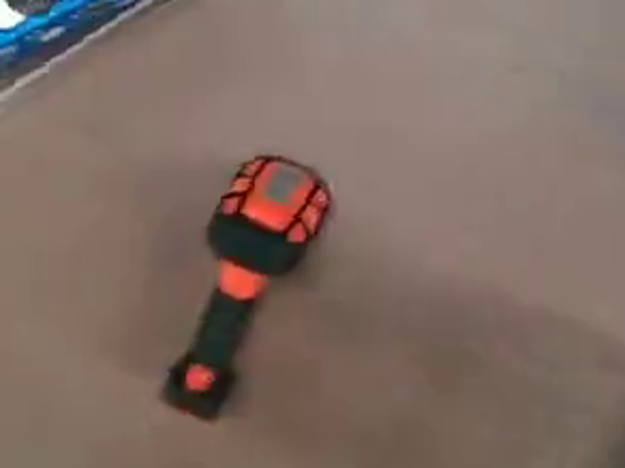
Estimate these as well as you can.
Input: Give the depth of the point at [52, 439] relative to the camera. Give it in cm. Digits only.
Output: 69.8
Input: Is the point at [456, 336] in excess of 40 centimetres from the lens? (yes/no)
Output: Yes
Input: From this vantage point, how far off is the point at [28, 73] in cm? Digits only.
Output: 64.2
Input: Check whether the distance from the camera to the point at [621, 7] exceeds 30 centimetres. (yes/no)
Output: Yes
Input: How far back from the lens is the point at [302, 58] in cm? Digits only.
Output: 62.3
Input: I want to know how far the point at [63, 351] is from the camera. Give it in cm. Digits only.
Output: 68.3
